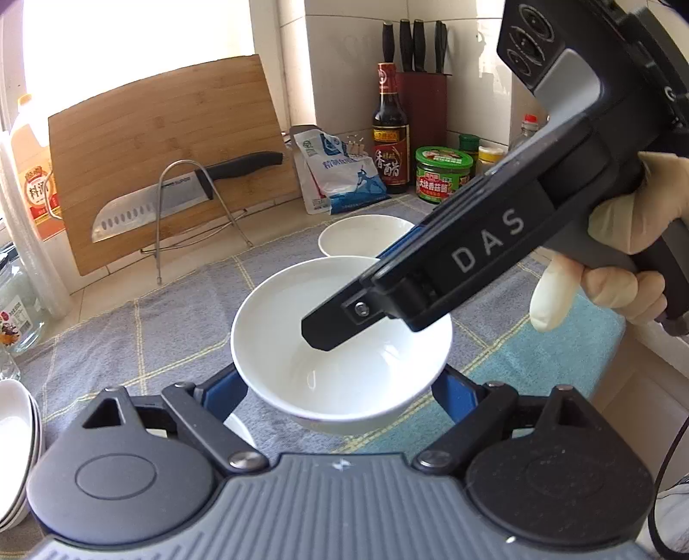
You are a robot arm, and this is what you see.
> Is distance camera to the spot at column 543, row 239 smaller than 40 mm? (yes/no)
no
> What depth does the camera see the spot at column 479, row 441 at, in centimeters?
6.6 cm
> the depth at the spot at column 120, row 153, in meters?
0.338 m
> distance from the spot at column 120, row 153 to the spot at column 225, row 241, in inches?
8.6 in
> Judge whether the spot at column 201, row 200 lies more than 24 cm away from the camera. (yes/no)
yes
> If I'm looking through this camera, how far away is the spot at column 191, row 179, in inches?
15.2 in
